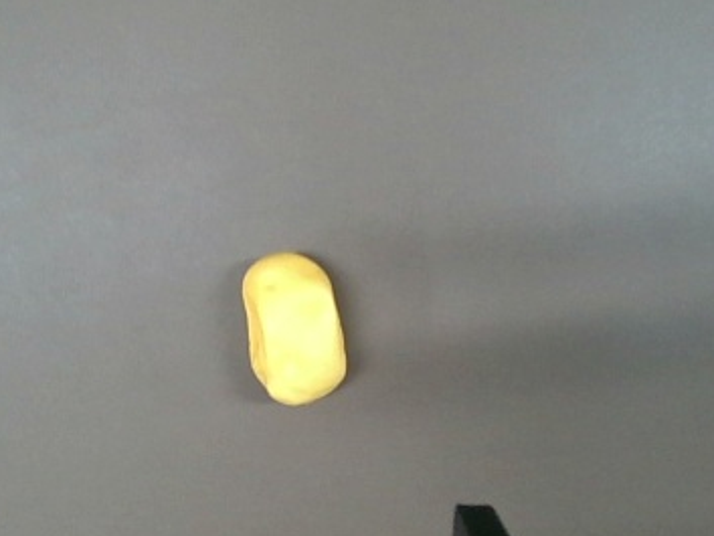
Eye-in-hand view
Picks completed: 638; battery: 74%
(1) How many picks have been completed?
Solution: 638 picks
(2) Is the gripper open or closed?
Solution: Can't tell from this view
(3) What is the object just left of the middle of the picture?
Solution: It is a smooth, yellow, oblong lump that looks a bit like a potato.
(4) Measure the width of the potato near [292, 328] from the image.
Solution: 5.3 cm
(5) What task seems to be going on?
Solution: The gripper may be about to pick something up, but no clear action is visible.
